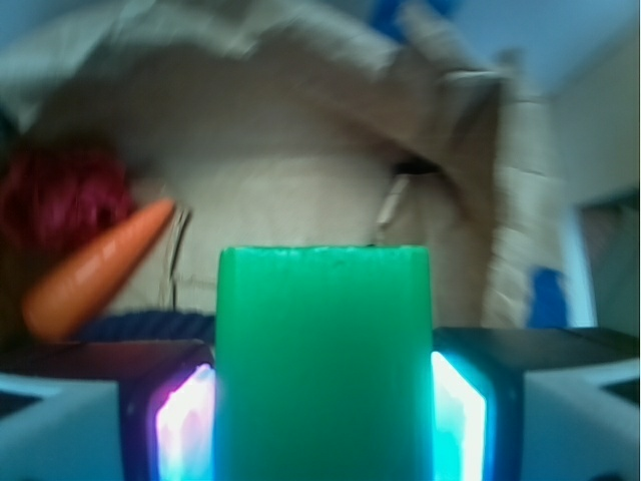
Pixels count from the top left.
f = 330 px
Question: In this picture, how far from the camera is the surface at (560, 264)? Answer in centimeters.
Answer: 10.2cm

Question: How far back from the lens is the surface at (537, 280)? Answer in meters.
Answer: 0.101m

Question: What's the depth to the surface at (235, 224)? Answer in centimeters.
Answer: 19.8cm

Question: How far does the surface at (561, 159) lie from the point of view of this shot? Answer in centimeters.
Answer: 19.8cm

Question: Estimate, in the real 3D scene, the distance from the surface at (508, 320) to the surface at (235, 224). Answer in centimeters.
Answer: 14.7cm

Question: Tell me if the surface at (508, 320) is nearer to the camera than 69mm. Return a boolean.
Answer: false

